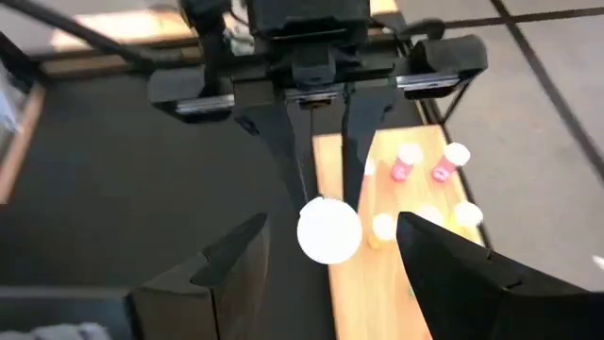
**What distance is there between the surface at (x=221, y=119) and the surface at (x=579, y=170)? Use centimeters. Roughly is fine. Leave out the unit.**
182

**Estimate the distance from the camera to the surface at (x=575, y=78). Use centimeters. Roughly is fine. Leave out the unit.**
168

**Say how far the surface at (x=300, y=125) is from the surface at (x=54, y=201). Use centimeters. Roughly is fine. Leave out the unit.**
41

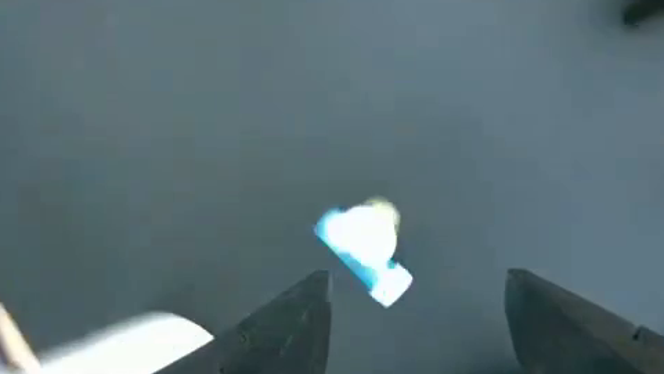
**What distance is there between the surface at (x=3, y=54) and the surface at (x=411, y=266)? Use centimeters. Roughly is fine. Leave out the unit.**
33

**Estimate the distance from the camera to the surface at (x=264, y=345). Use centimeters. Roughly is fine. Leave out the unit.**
7

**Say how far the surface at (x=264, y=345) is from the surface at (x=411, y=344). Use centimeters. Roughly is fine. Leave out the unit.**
26

